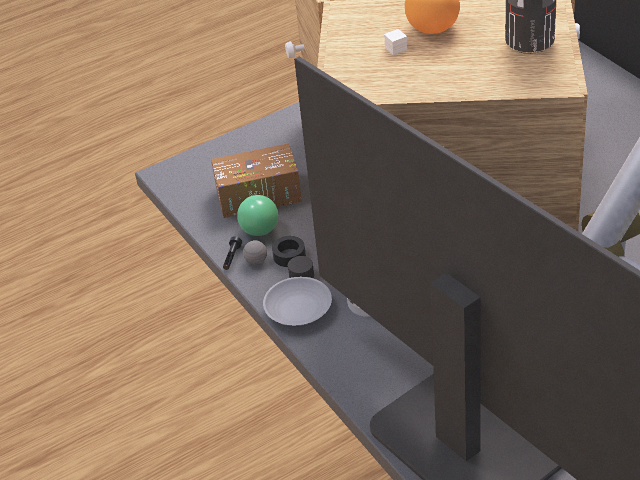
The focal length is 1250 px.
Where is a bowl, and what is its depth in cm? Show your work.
Position in the image: (297, 301)
Edges: (263, 301), (331, 301)
Size in pixels = 331 - 263 = 68 px
True size ~ 9.8 cm
Depth = focal length * true size / size in pixels = 1250 * 9.8 / 68 = 180.1 cm
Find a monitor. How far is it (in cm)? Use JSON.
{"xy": [473, 302], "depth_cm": 138.5}
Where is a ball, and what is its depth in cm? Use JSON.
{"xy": [255, 252], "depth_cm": 185.3}
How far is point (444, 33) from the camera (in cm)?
171.9
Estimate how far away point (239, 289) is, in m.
1.840
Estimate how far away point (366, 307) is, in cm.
163.4
